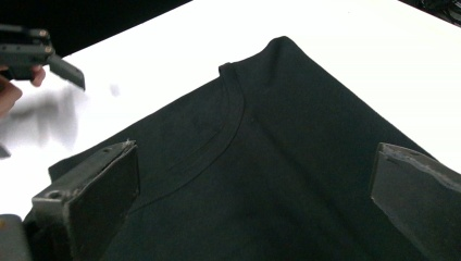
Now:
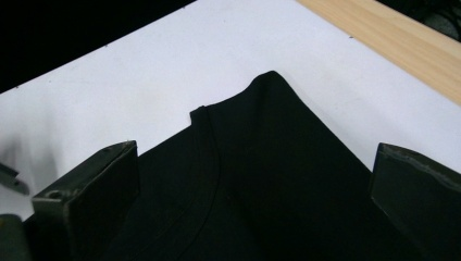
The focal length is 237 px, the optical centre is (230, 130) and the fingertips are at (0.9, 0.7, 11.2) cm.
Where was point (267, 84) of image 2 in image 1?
[280, 47]
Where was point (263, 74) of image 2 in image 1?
[276, 38]
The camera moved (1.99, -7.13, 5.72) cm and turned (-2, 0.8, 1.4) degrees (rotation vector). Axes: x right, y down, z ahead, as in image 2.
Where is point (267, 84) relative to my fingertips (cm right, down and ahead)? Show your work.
In image 1: (280, 47)
Lens distortion: small
With the camera's turn undone = (280, 47) rotated by (2, -0.8, -1.4) degrees = (275, 37)
Parallax in y = 37 − 84 = -47 px
Pixels from centre = 37 − 130 = -93 px
Depth = (focal length × move down − pixels from centre × move ahead) / parallax = (237 × (-7.13) − (-93) × 5.72) / (-47) = (-1689.81 − (-531.96)) / (-47) = -1157.85 / (-47) = 24.6 cm
Right of the camera = (x − centre x) × depth / focal length = (267 − 230) × 24.6 / 237 = 3.8 cm
Down from the camera = (y − centre y) × depth / focal length = (84 − 130) × 24.6 / 237 = -4.8 cm
From the fingertips = (right, down, depth) − fingertips = (3.8, -4.8, 24.6) − (0.9, 0.7, 11.2) = (2.9, -5.5, 13.4) cm
Between the fingers? no
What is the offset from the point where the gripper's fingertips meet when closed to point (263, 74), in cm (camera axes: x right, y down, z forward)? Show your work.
In image 1: (276, 38)
Lens distortion: small
With the camera's turn undone = (276, 38) rotated by (2, -0.8, -1.4) degrees = (271, 28)
Parallax in y = 28 − 74 = -46 px
Pixels from centre = 28 − 130 = -102 px
Depth = (focal length × move down − pixels from centre × move ahead) / parallax = (237 × (-7.13) − (-102) × 5.72) / (-46) = (-1689.81 − (-583.44)) / (-46) = -1106.37 / (-46) = 24.1 cm
Right of the camera = (x − centre x) × depth / focal length = (263 − 230) × 24.1 / 237 = 3.4 cm
Down from the camera = (y − centre y) × depth / focal length = (74 − 130) × 24.1 / 237 = -5.7 cm
From the fingertips = (right, down, depth) − fingertips = (3.4, -5.7, 24.1) − (0.9, 0.7, 11.2) = (2.5, -6.4, 12.9) cm
Between the fingers? no
